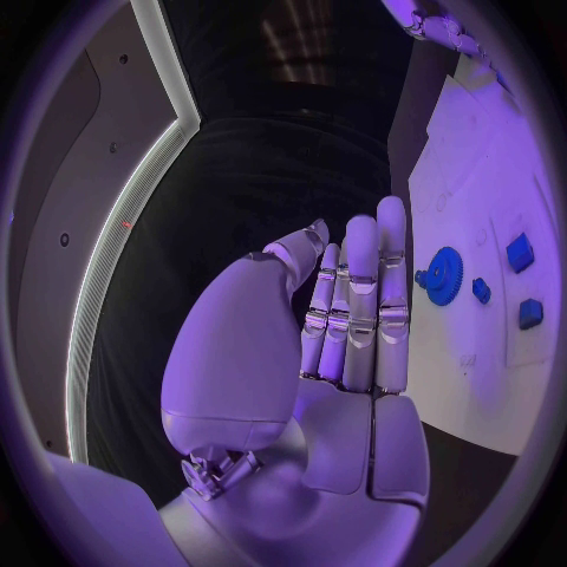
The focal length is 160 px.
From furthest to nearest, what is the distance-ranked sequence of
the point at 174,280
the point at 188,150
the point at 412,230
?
the point at 188,150 → the point at 174,280 → the point at 412,230

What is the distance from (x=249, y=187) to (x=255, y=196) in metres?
0.063

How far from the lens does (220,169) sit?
2.549 ft

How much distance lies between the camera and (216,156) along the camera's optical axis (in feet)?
2.645

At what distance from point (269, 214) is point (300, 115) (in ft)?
2.020

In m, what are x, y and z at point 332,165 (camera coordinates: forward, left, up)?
(0.717, -0.239, 0.489)

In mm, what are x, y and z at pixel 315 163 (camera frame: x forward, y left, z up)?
(728, -155, 500)

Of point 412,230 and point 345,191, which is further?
point 345,191

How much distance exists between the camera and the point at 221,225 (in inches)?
27.58

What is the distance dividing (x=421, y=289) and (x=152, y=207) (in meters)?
1.308

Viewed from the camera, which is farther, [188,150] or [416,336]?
[188,150]

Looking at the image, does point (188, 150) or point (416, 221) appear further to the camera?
point (188, 150)

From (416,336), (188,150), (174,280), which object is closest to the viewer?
(416,336)

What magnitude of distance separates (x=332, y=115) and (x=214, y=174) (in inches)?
29.63

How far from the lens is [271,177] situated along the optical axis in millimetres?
732

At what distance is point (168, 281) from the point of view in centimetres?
66.2

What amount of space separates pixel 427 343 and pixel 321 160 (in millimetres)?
807

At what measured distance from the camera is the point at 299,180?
2.353 feet

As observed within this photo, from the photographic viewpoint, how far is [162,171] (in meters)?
0.871

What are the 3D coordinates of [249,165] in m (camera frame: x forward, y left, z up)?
(0.759, 0.192, 0.511)

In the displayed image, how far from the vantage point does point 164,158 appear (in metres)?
0.862

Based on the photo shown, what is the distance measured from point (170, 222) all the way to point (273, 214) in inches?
23.14

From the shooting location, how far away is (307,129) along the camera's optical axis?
0.771 m
